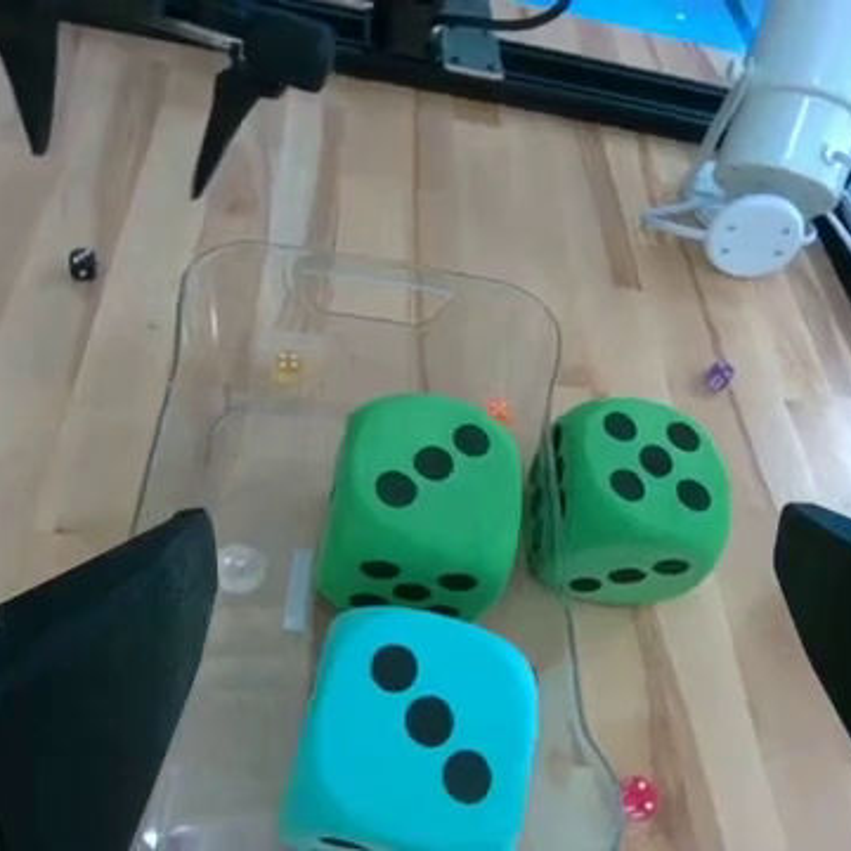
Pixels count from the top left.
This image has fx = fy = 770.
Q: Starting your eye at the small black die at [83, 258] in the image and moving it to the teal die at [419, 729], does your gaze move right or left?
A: right
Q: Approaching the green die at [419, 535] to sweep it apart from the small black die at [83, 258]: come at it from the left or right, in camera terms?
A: left
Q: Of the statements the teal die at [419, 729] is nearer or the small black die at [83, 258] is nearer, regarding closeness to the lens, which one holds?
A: the teal die is nearer
